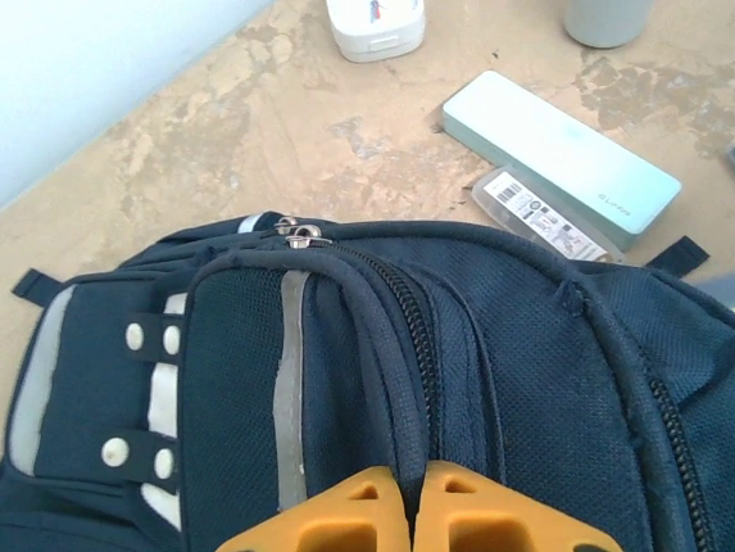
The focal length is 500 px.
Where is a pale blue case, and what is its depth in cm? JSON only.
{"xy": [588, 173], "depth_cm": 38.6}
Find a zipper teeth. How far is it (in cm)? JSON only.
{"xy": [671, 420], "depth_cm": 10.6}
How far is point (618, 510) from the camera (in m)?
0.10
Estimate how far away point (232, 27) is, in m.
0.59
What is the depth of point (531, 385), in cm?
11.4
